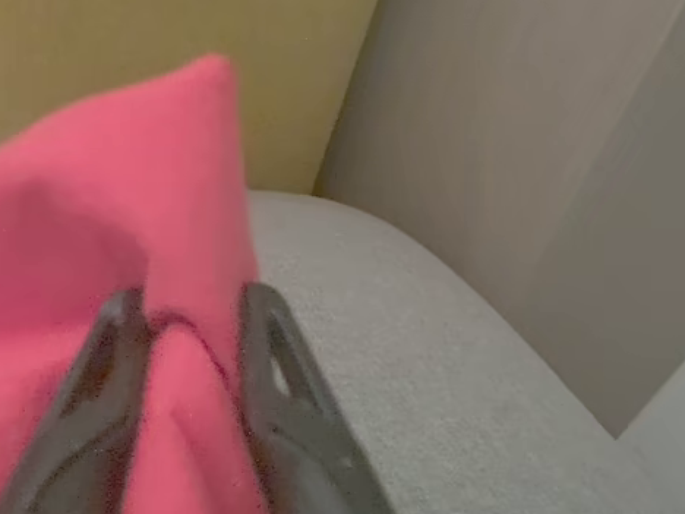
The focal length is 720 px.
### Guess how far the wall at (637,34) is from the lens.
Depth: 37.7cm.

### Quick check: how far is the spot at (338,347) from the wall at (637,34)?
Somewhere around 21.0cm.

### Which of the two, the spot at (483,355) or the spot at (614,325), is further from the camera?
It would be the spot at (614,325).

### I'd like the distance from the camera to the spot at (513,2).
The depth is 43.1cm.

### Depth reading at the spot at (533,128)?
Somewhere near 43.2cm.

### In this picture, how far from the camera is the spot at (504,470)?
28.9cm.

